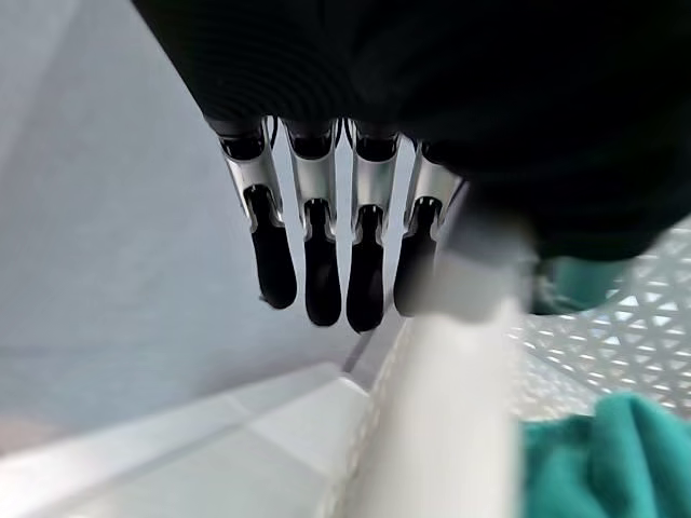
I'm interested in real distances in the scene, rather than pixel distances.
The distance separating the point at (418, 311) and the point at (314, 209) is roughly 78mm.
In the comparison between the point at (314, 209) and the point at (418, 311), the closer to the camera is the point at (418, 311).
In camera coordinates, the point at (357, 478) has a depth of 71mm.
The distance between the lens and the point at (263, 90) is 64mm.
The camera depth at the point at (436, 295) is 92mm.
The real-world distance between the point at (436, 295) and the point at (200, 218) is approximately 553mm.
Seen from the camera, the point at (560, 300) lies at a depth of 87mm.
